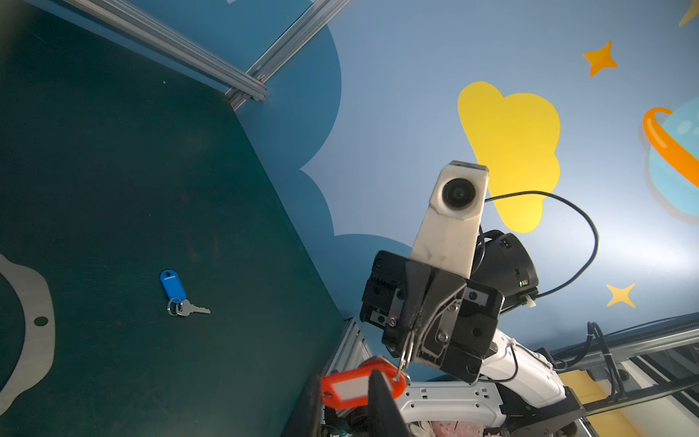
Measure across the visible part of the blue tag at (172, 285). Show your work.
Actual span ≈ 4.2 cm
Edge pixels: (165, 270), (178, 298)
Span in the image = √((178 − 165)² + (298 − 270)²) = 31 px
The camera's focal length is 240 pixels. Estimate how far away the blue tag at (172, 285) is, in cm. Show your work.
Depth = focal length × actual span / span in the image = 240 × 4.2 / 31 = 32.5 cm
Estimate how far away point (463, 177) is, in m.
0.17
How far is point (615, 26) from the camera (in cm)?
47.3
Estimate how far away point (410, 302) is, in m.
0.17
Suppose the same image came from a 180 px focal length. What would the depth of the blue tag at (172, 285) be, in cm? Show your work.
Depth = focal length × actual span / span in the image = 180 × 4.2 / 31 = 24.4 cm
